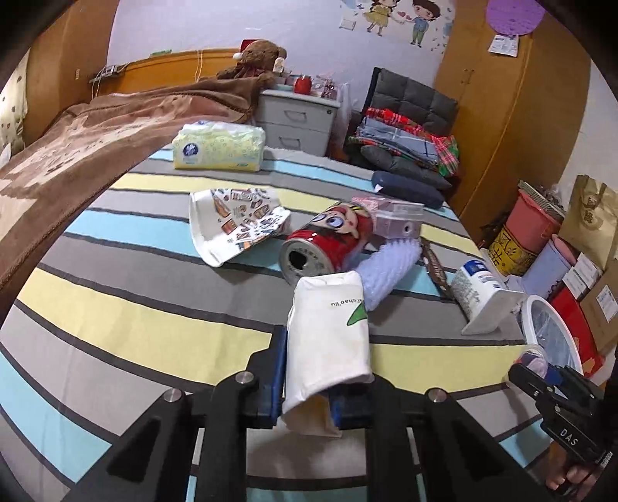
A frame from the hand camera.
[request] I'm wondering how far the spot at (271,259) is from the white tub near (483,297). (in inches)
[reply] 7.7 inches
[request] Please report the distance between the lens and the spot at (201,403). (in inches)
[reply] 2.5 inches
[request] Where in the image can you see a printed wrapper?
[reply] (236,224)
[request] Locate the pale blue towel and estimate the distance from the camera (inches).
[reply] (386,267), 7.2 inches
